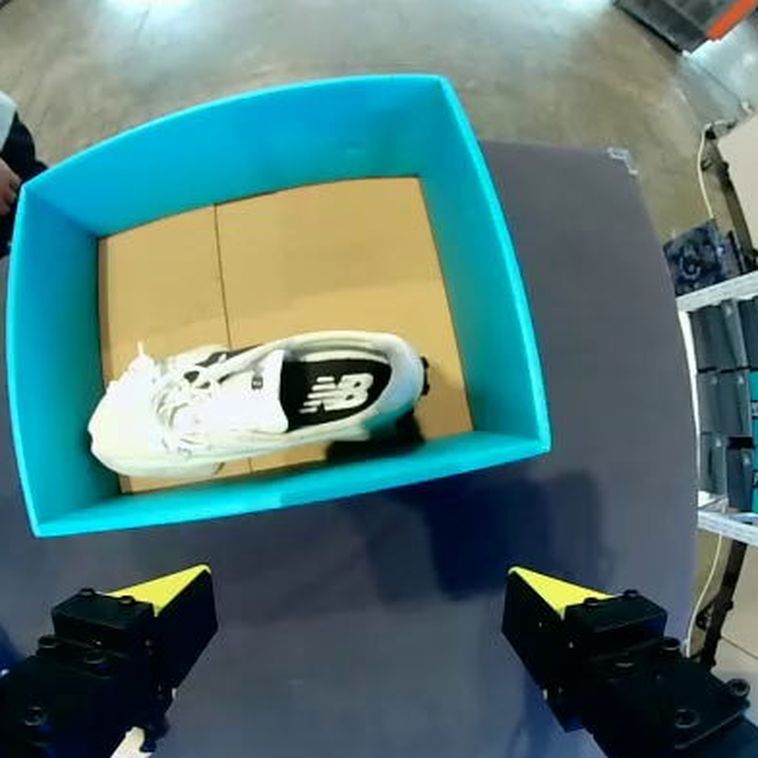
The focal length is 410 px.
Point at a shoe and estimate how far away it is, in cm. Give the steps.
Position in the image: (194, 410)
Endpoints: (251, 346), (261, 454)
Span in the image = √((261 - 251)² + (454 - 346)²) = 108 px
True span ≈ 7.3 cm
Distance from the camera = focal length × true span / span in the image = 410 × 7.3 / 108 = 27.7 cm
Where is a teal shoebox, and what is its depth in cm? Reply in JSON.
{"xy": [349, 126], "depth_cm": 27.6}
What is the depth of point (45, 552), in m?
0.360
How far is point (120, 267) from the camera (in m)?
0.351
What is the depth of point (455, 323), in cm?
36.1
